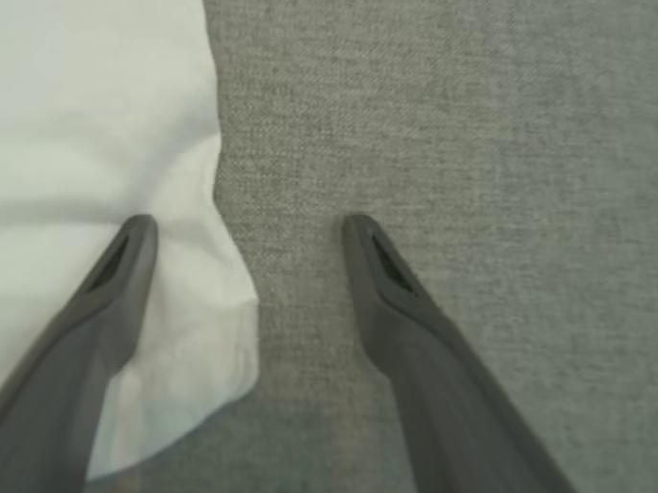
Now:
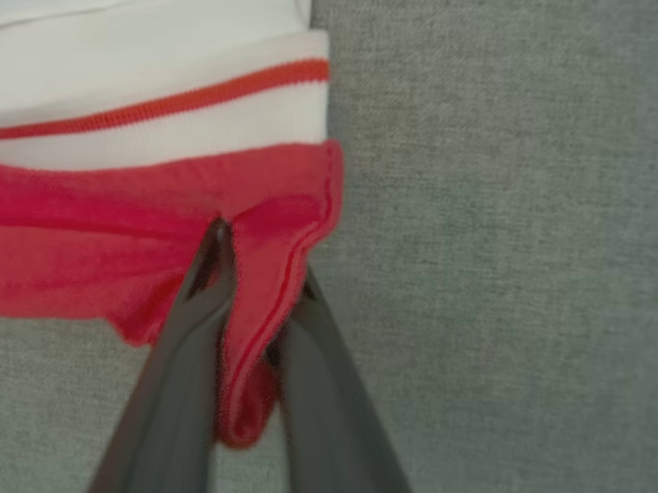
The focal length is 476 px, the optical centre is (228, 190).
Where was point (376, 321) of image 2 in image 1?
[596, 318]
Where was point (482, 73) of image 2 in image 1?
[625, 54]
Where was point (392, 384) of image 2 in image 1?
[633, 405]
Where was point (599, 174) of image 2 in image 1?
out of view
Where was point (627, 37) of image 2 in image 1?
out of view
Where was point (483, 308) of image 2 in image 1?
out of view
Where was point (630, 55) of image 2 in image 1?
out of view
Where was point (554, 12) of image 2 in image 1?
out of view
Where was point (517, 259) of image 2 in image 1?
out of view
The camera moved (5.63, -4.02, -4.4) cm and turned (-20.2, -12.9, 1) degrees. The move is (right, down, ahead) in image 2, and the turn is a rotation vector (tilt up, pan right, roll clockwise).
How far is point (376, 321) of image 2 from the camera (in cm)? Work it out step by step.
In image 1: (596, 318)
Lens distortion: too large to triangulate
Depth by eye ~ 12.2 cm
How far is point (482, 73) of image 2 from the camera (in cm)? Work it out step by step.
In image 1: (625, 54)
Lens distortion: too large to triangulate
Depth by eye ~ 11.5 cm
